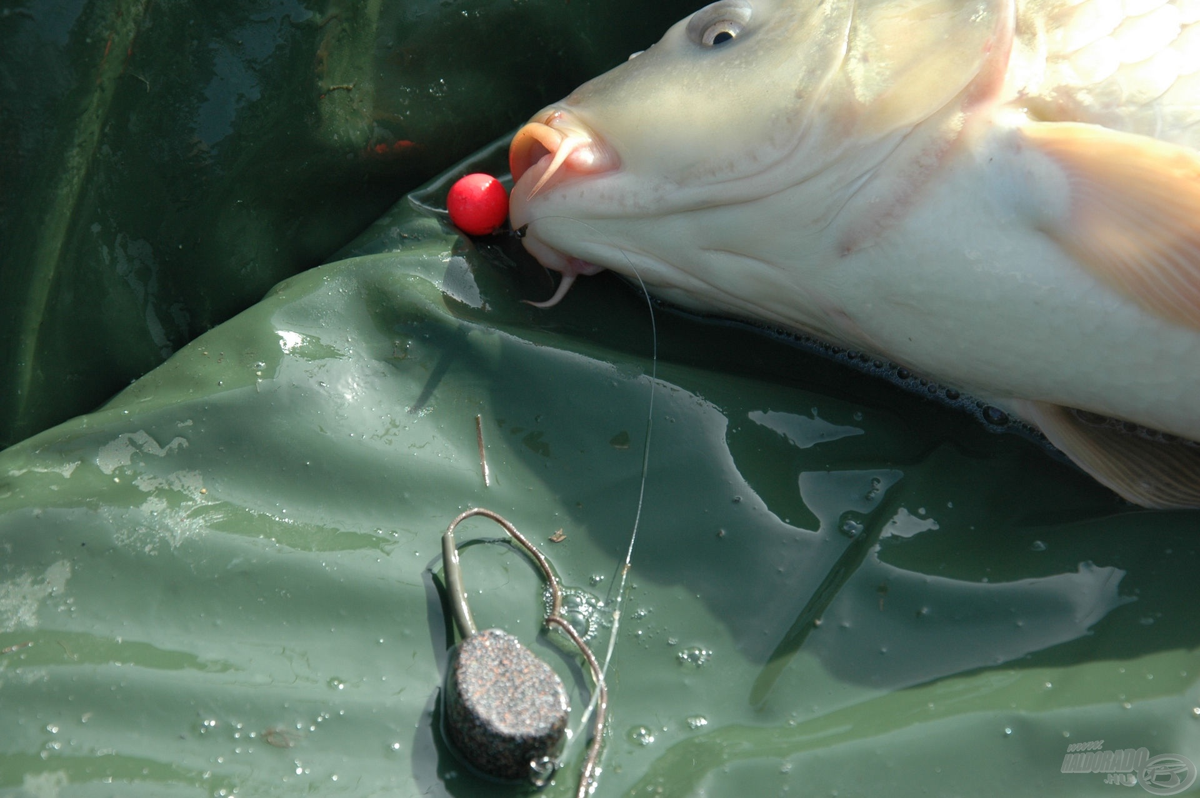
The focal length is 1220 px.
Does the lead weight near (499, 695) fit in 0.7 inches of space side to side? Answer in JSON.
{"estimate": false}
Please tell me how long the lead weight near (499, 695) is. Measure in inches. Round it. Answer in JSON.
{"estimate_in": 3}
